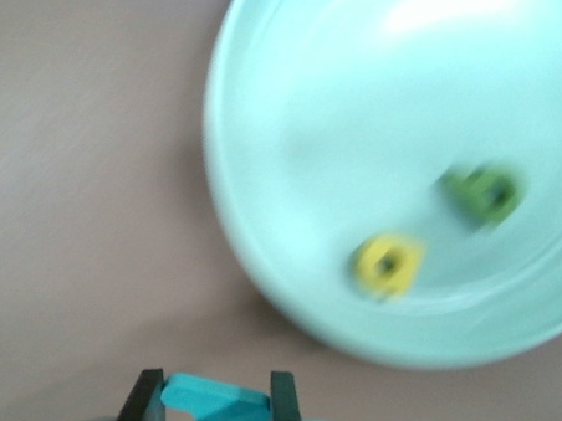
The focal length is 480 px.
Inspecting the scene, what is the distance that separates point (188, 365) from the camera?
0.22 metres

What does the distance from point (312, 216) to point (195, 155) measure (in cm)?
5.6

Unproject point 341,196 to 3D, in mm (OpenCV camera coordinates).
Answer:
(26, -6, 209)

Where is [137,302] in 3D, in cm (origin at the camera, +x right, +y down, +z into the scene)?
(-6.4, 4.1, 20.9)

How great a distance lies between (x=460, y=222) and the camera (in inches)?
8.59

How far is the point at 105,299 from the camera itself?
207mm

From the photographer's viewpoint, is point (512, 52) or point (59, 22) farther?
point (512, 52)

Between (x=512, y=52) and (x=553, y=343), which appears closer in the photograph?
(x=512, y=52)

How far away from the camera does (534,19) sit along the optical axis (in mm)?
208

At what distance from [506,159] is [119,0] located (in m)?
0.18

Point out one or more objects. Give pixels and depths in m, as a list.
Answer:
- yellow letter [387, 263]: 0.215 m
- green plate [372, 75]: 0.203 m
- dark green letter [484, 193]: 0.214 m

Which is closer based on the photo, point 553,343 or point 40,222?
point 40,222

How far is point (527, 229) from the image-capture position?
0.729 feet

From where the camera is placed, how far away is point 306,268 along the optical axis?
0.20 metres

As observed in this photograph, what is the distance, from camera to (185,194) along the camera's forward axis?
20.5 centimetres

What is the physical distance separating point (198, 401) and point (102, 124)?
11.8 centimetres

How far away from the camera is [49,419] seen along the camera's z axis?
0.21 metres

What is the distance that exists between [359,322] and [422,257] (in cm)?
4.2
